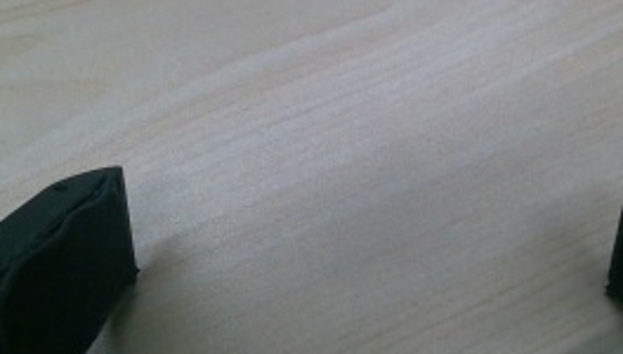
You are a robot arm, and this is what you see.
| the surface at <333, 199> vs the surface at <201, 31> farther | surface at <201, 31> |
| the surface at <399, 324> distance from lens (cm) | 9.5 |
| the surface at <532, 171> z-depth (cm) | 10.7 |
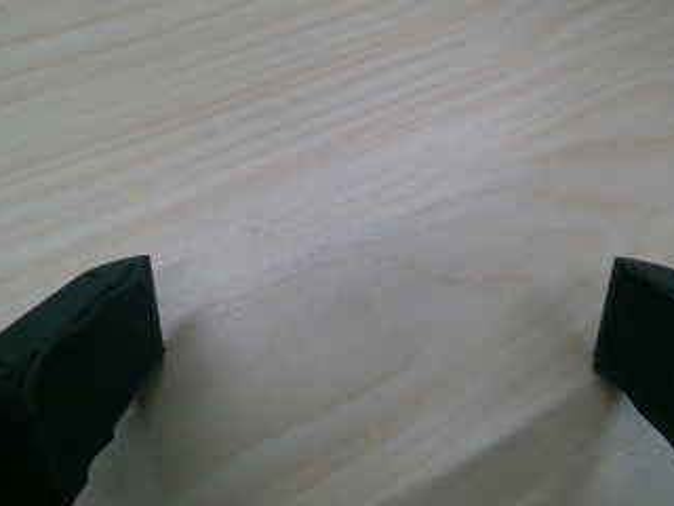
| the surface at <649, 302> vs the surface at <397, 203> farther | surface at <397, 203> |
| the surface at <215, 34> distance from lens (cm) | 14.1 |
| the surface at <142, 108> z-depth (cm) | 12.8 |
